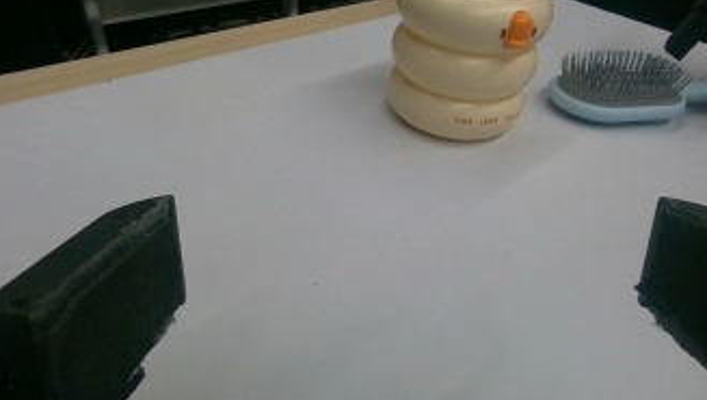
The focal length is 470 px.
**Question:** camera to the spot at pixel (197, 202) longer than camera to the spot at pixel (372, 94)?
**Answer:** no

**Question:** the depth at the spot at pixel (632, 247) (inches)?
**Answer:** 10.4 inches

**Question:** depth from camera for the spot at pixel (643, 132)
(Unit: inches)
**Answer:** 14.4 inches

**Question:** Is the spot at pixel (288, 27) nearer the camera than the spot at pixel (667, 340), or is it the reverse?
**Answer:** the spot at pixel (667, 340)

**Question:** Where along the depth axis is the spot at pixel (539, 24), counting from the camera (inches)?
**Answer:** 11.1 inches

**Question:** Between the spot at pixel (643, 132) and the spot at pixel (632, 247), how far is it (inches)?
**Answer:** 5.9 inches

